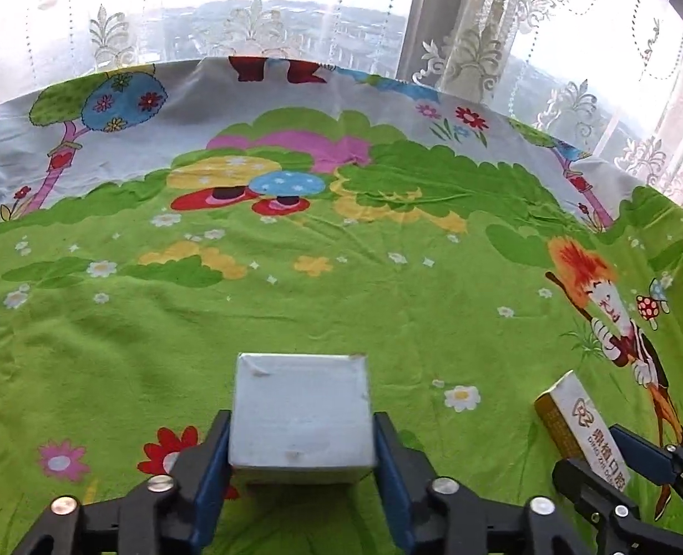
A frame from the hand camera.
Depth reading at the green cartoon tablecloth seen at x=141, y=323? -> 5.7 inches
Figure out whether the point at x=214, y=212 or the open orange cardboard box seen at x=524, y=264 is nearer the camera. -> I don't see the open orange cardboard box anywhere in the frame.
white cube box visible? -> Yes
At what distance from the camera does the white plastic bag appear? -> I don't see the white plastic bag anywhere in the frame.
